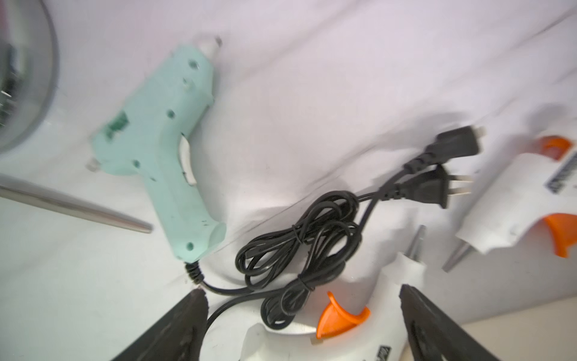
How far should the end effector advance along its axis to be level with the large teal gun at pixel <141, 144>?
6.4 cm.

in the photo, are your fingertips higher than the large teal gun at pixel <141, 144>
No.

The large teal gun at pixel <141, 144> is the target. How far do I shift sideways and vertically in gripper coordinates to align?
10.0 cm left, 4.9 cm up.

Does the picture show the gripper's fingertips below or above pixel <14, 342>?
Above.

